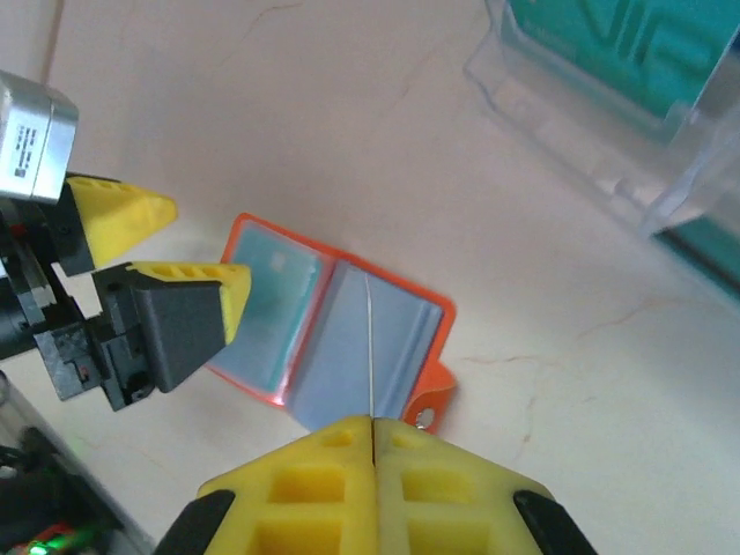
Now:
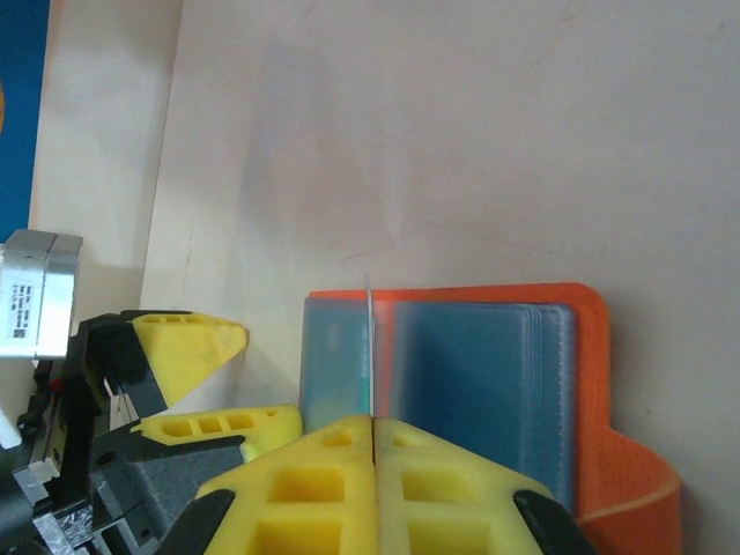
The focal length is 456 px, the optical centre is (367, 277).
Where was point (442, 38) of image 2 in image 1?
[319, 108]
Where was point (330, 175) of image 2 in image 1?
[241, 179]
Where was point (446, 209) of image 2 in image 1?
[322, 204]
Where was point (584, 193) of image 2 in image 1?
[387, 198]
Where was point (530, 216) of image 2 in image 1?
[364, 208]
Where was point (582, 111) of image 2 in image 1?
[387, 160]
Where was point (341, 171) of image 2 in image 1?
[250, 178]
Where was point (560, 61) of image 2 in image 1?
[378, 135]
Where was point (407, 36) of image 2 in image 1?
[297, 101]
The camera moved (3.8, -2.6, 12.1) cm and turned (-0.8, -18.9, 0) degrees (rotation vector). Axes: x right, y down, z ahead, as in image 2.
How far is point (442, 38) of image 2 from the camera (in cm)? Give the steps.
Match in image 1: (319, 108)
Lens distortion: small
Without the rotation = (319, 108) rotated by (0.8, 18.9, 0) degrees = (472, 97)
Parallax in y = 97 - 38 = 59 px
Pixels from centre = 97 - 277 = -180 px
Depth = (focal length × move down - pixels from centre × move ahead) / parallax = (456 × (-2.6) - (-180) × 12.1) / 59 = (-1185.6 - (-2178)) / 59 = 992.4 / 59 = 16.8 cm
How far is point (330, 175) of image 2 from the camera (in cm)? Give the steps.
Match in image 1: (241, 179)
Lens distortion: small
Without the rotation = (241, 179) rotated by (0.8, 18.9, 0) degrees = (394, 176)
Parallax in x = 394 - 330 = 64 px
Pixels from centre = 394 - 367 = 27 px
Depth = (focal length × move right - pixels from centre × move ahead) / parallax = (456 × 3.8 - 27 × 12.1) / 64 = (1732.8 - 326.7) / 64 = 1406.1 / 64 = 22.0 cm
